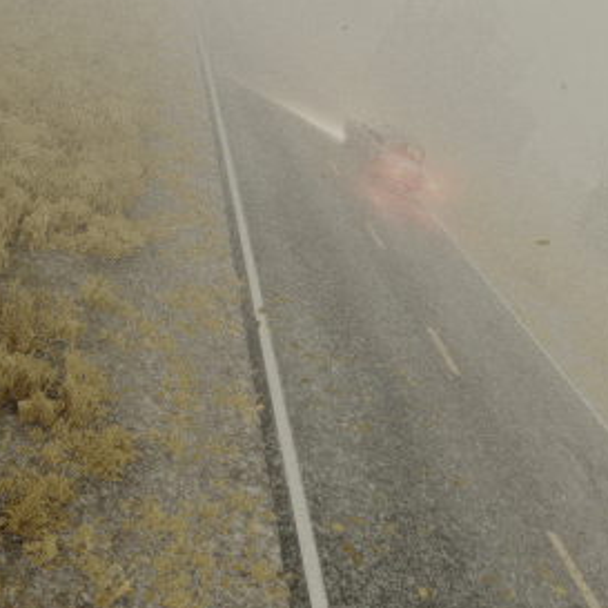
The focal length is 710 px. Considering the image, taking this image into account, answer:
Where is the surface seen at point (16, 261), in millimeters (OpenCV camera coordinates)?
(-3869, -565, 9120)

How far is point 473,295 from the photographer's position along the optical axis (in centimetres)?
1720

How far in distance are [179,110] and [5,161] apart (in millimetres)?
9390

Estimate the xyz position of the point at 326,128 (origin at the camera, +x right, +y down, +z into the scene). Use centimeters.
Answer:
(63, -633, 2666)

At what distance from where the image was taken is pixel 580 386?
52.3 ft

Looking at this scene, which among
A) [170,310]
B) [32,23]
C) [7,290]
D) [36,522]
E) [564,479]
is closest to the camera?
[36,522]

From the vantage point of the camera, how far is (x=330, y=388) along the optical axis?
388 inches

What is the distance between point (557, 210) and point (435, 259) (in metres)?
19.5

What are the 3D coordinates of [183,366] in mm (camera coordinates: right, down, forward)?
(-1518, 782, 8669)

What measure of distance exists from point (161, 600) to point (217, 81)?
22110 mm

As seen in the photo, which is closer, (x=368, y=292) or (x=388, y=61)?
(x=368, y=292)

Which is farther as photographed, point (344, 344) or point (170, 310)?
point (344, 344)

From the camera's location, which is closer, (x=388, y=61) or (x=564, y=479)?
(x=564, y=479)

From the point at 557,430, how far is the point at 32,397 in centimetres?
899

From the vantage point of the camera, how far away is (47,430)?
6.66 m

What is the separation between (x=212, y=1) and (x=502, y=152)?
69.6 feet

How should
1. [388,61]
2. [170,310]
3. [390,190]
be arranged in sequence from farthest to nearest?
[388,61]
[390,190]
[170,310]

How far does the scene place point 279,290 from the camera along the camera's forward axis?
12.0m

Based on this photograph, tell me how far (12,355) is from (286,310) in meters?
5.03

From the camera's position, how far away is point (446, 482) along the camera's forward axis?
361 inches

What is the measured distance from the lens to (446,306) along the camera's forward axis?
50.3 ft
